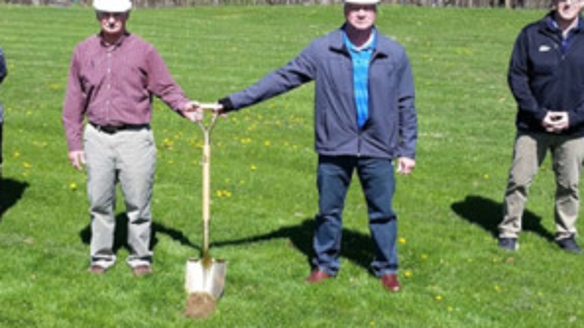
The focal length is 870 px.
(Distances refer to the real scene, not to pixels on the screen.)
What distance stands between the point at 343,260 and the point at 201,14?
24.2 m

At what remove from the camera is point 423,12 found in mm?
29258

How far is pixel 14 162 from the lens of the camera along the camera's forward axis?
34.9 ft

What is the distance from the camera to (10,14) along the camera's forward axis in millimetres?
27987

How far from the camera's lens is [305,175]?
35.1ft

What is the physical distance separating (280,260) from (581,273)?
8.31ft

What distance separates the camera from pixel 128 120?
21.7 feet

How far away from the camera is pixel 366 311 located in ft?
21.3

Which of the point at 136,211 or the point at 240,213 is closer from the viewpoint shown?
the point at 136,211

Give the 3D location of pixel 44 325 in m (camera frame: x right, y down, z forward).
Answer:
(-1.71, 1.12, 5.96)

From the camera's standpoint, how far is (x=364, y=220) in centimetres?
881

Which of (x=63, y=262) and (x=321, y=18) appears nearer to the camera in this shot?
(x=63, y=262)

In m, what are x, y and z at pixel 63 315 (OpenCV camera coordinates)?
(-1.63, 1.08, 6.16)

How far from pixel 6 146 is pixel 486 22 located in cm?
1907

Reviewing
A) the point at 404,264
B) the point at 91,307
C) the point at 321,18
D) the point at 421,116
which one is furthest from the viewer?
the point at 321,18

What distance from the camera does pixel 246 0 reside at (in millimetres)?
50056

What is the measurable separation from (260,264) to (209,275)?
42.5 inches

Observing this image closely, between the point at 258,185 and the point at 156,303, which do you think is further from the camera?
the point at 258,185

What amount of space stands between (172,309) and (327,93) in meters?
1.98

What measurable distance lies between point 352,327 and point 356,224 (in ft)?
8.49

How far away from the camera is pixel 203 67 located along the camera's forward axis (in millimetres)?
18061

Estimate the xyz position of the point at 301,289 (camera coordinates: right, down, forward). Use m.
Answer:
(0.07, 0.98, 6.82)

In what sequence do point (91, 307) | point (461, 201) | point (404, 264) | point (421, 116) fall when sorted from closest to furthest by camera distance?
point (91, 307) → point (404, 264) → point (461, 201) → point (421, 116)
